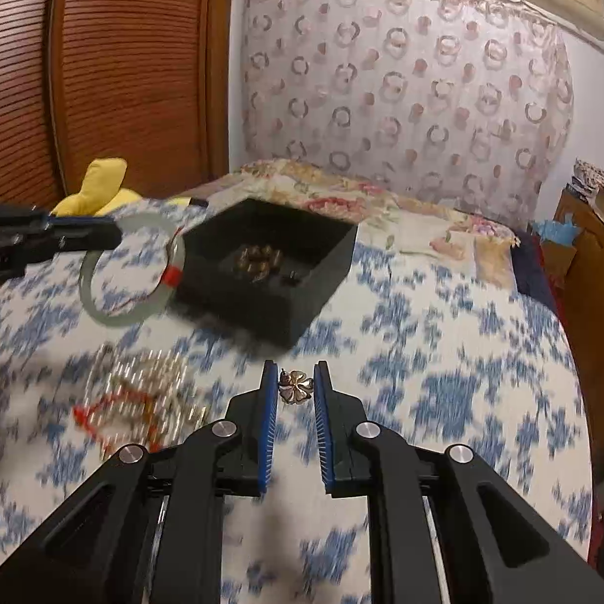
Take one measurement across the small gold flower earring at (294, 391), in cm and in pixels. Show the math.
Real size ~ 1.5 cm
Opposite edges: (293, 404), (297, 370)
Size in pixels = sqrt((297 - 293)**2 + (404 - 370)**2) = 34 px
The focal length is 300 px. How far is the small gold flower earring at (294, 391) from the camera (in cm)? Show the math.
Distance = focal length * real size / size in pixels = 300 * 1.5 / 34 = 13.2 cm
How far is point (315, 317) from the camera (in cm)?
26.0
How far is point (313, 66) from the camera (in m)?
1.623
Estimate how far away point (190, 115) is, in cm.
108.8
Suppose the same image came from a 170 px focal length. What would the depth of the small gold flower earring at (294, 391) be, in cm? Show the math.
Distance = focal length * real size / size in pixels = 170 * 1.5 / 34 = 7.5 cm
